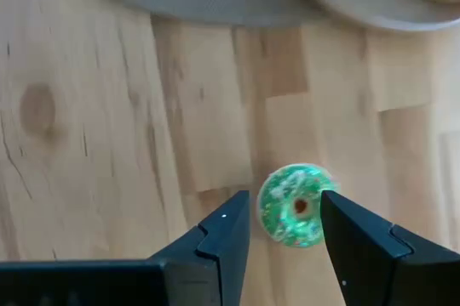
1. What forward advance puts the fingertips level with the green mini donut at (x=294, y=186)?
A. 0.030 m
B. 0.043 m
B
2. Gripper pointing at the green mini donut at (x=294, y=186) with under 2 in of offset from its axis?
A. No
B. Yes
B
